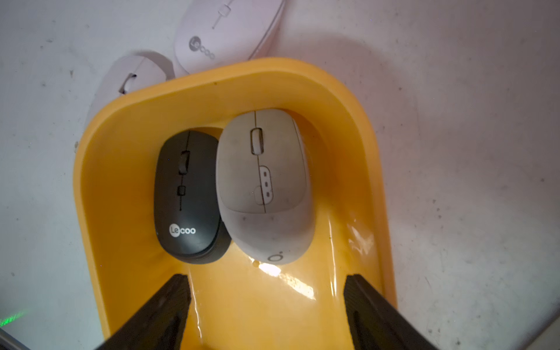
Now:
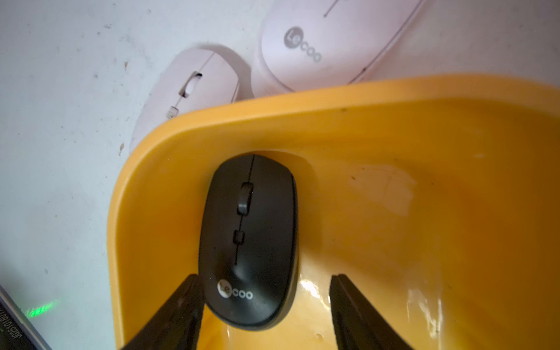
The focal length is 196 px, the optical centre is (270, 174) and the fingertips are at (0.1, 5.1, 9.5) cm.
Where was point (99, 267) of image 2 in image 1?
[68, 257]
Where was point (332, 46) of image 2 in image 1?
[221, 48]
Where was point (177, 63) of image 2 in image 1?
[116, 67]
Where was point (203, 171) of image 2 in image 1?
[150, 148]
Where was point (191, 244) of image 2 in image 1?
[147, 208]
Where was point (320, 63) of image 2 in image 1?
[215, 60]
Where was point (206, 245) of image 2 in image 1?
[159, 204]
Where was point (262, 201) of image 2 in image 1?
[195, 160]
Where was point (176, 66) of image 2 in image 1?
[115, 70]
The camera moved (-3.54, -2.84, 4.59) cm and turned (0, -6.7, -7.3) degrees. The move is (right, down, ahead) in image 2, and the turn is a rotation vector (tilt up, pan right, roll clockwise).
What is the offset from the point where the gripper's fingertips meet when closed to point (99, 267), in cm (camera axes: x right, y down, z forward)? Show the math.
In image 1: (68, 257)
Lens distortion: small
With the camera's turn undone = (68, 257) rotated by (0, 6.7, 7.3) degrees = (103, 226)
Shift in y = 226 - 267 = -41 px
Pixels from centre = 226 - 174 = 52 px
Depth = (focal length * move down - pixels from centre * move ahead) / shift = (196 * (-2.84) - 52 * 4.59) / (-41) = (-556.64 - 238.68) / (-41) = -795.32 / (-41) = 19.4 cm
Right of the camera ≈ -17.0 cm
Down from the camera ≈ 8.6 cm
Offset = (right, down, depth) - fingertips = (-17.0, 8.6, 19.4) - (0.1, 5.1, 9.5) = (-17.1, 3.5, 9.9) cm
Between the fingers? no
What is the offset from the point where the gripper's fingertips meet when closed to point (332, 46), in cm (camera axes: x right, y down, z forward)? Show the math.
In image 1: (221, 48)
Lens distortion: small
With the camera's turn undone = (221, 48) rotated by (0, 6.7, 7.3) degrees = (261, 46)
Shift in x = 261 - 332 = -71 px
Pixels from centre = 261 - 270 = -9 px
Depth = (focal length * move right - pixels from centre * move ahead) / shift = (196 * (-3.54) - (-9) * 4.59) / (-71) = (-693.84 - (-41.31)) / (-71) = -652.53 / (-71) = 9.2 cm
Right of the camera ≈ 2.9 cm
Down from the camera ≈ -5.6 cm
Offset = (right, down, depth) - fingertips = (2.9, -5.6, 9.2) - (0.1, 5.1, 9.5) = (2.8, -10.7, -0.3) cm
Between the fingers? no
